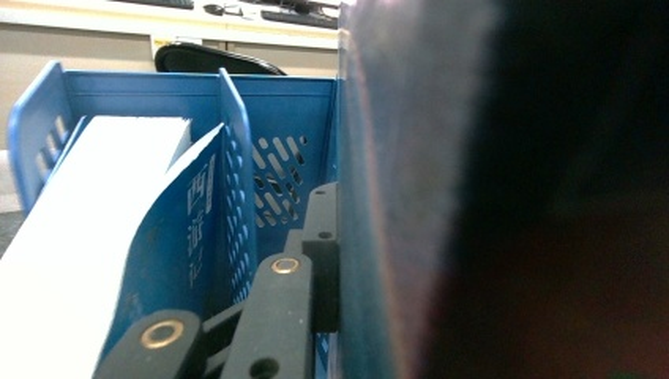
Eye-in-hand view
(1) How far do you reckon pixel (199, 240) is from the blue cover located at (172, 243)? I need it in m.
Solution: ~0.050 metres
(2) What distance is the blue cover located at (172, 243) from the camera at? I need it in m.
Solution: That's 0.177 metres.
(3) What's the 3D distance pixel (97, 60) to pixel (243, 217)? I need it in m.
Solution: About 1.405 metres.
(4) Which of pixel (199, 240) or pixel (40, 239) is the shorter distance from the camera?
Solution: Pixel (40, 239) is in front.
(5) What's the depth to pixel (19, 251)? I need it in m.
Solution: The depth is 0.117 metres.
